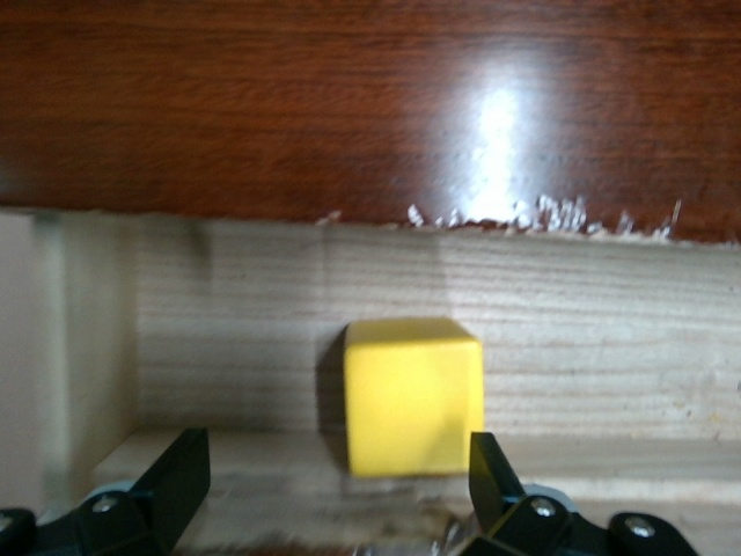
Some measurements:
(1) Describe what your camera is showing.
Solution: A yellow block sits inside a pale wooden compartment beneath a glossy reddish-brown wooden panel with a chipped edge, with two black gripper fingers in the foreground.
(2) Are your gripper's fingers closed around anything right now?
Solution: No, they're open.
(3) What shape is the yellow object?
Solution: A cube with rounded edges.
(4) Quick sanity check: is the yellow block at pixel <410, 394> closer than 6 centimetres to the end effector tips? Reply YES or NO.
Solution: YES
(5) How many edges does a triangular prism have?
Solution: A triangular prism has nine edges.
